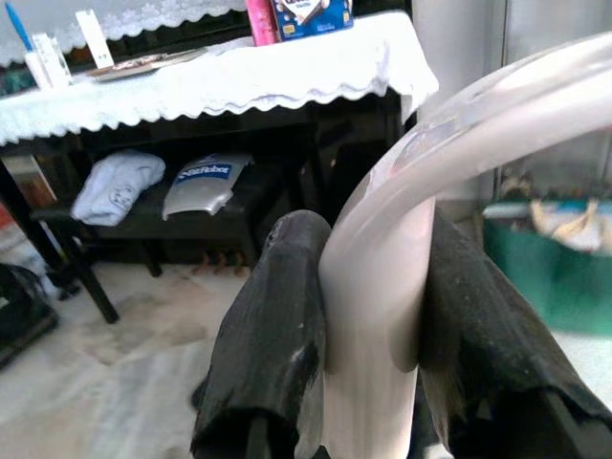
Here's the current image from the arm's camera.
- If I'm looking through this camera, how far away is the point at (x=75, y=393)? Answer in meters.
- 1.036 m
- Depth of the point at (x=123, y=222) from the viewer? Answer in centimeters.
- 92.7 cm
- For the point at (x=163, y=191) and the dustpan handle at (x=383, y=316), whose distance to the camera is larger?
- The point at (x=163, y=191)
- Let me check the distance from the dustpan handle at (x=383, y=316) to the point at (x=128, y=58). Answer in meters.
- 1.243 m
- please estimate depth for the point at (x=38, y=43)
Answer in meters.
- 0.916 m
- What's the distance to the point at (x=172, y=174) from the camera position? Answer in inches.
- 40.8 in
